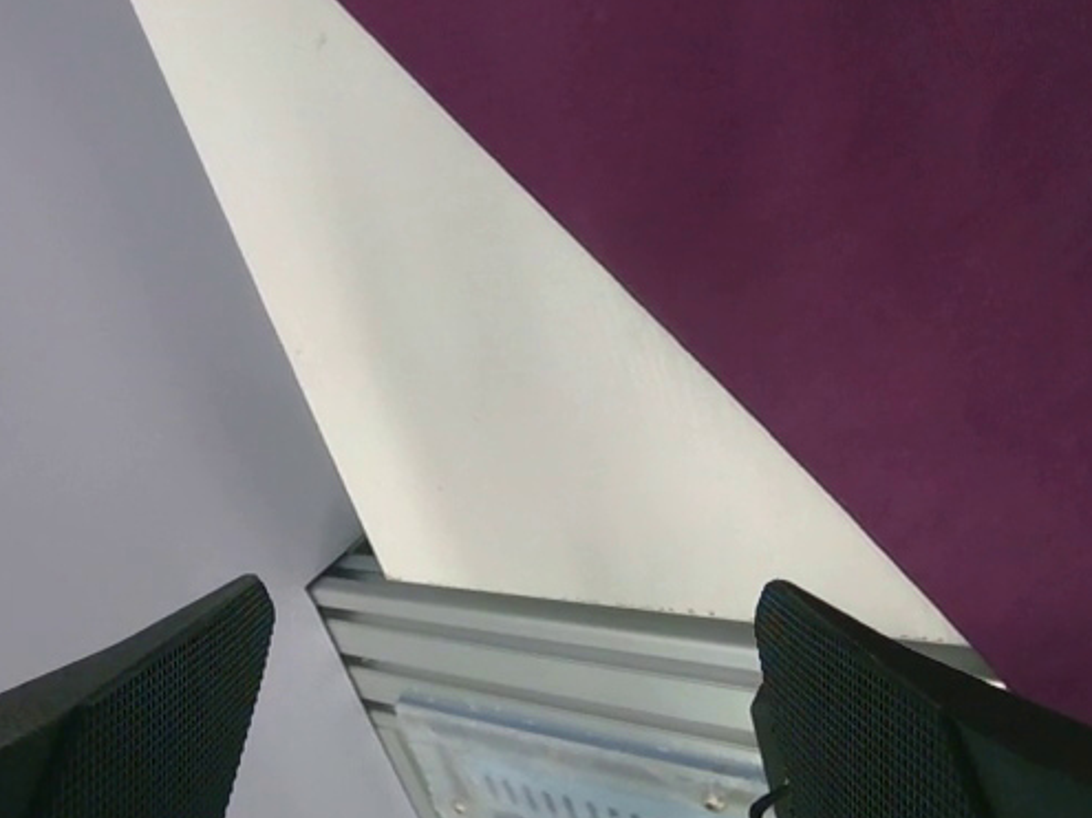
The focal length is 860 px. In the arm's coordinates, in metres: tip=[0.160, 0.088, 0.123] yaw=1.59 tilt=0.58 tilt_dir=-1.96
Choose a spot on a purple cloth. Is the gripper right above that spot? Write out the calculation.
Purple cloth: at (894, 166)
Spot straight below the gripper: (733, 328)
Offset right in the picture ≈ 0.029 m
Offset up in the picture ≈ 0.047 m
Picture right, in the arm's axes = (cos(yaw), sin(yaw)) = (cos(1.59), sin(1.59)) = (-0.019, 1.000)
Picture up, in the arm's axes = (-sin(yaw), cos(yaw)) = (-1.000, -0.019)
Move = offset right × picture right + offset up × picture up = 0.029 × (-0.019, 1.000) + 0.047 × (-1.000, -0.019) = (-0.048, 0.028) m
Goal = tip + move = (0.160, 0.088) + (-0.048, 0.028) = (0.112, 0.116) m
Length of the move = √((-0.048)² + 0.028²) = 0.056 m
Lined up (within 0.02 m)? 0.056 ≥ 0.02, so no
